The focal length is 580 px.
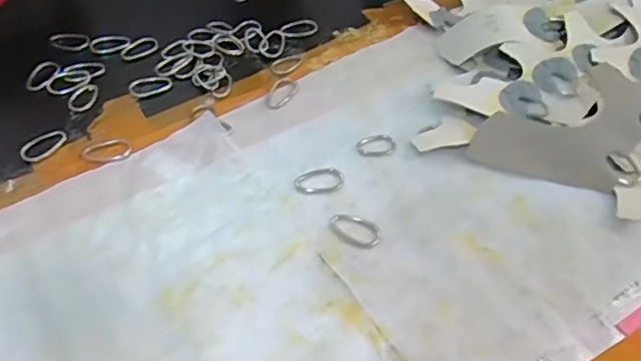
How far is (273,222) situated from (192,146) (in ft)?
0.295

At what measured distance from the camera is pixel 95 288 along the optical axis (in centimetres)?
35.4

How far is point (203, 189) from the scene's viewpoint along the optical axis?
0.400 meters

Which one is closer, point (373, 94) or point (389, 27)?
point (373, 94)

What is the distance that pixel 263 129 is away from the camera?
0.442 meters

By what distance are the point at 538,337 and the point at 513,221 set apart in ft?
0.265

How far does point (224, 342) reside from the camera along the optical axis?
0.330m

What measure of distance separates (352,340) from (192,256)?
4.44 inches

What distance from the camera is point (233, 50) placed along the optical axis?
49.6 cm

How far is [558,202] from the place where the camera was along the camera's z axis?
0.395 m

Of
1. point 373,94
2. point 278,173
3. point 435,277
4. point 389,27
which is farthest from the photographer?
point 389,27

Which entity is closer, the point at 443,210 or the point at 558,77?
the point at 443,210

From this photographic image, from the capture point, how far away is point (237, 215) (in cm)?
38.7

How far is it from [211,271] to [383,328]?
0.109 m

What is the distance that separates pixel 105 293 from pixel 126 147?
11.7 centimetres

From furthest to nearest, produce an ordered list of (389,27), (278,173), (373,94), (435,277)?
(389,27)
(373,94)
(278,173)
(435,277)

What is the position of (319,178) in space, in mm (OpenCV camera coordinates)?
(0, -1, 404)

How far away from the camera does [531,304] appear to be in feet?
1.160

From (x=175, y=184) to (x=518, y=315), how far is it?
23.9cm

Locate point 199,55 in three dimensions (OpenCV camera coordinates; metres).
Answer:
(-0.102, -0.105, 0.492)

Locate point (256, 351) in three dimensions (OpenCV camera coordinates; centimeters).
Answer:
(-3.6, 9.6, 32.7)

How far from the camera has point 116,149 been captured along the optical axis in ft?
1.387

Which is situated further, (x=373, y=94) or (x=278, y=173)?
(x=373, y=94)
